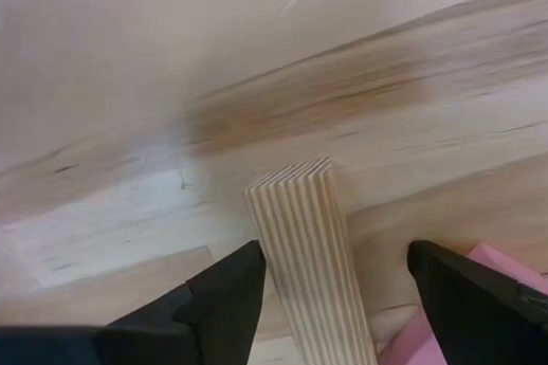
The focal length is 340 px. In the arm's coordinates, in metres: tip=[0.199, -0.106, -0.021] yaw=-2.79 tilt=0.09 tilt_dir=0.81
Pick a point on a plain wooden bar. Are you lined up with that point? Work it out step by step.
Plain wooden bar: pixel (308, 269)
Where the gripper would land: (342, 253)
Gap right in the image ≈ -0.010 m
Gap up in the image ≈ 0.003 m
Image right, in the arm's axes = (cos(yaw), sin(yaw)) = (cos(-2.79), sin(-2.79)) = (-0.939, -0.344)
Image up, in the arm's axes = (-sin(yaw), cos(yaw)) = (0.344, -0.939)
Move = gap right × image right + gap up × image up = -0.010 × (-0.939, -0.344) + 0.003 × (0.344, -0.939) = (0.010, 0.001) m
Goal = tip + move = (0.199, -0.106) + (0.010, 0.001) = (0.209, -0.105) m
Length of the move = √(0.010² + 0.001²) = 0.010 m
Lined up (within 0.02 m)? 0.010 < 0.02, so yes
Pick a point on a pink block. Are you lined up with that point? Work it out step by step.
Pink block: pixel (422, 357)
Where the gripper would land: (342, 253)
Gap right in the image ≈ 0.025 m
Gap up in the image ≈ -0.026 m
Image right, in the arm's axes = (cos(yaw), sin(yaw)) = (cos(-2.79), sin(-2.79)) = (-0.939, -0.344)
Image up, in the arm's axes = (-sin(yaw), cos(yaw)) = (0.344, -0.939)
Move = gap right × image right + gap up × image up = 0.025 × (-0.939, -0.344) + (-0.026) × (0.344, -0.939) = (-0.032, 0.016) m
Goal = tip + move = (0.199, -0.106) + (-0.032, 0.016) = (0.167, -0.090) m
Length of the move = √((-0.032)² + 0.016²) = 0.036 m
Lined up (within 0.02 m)? 0.036 ≥ 0.02, so no
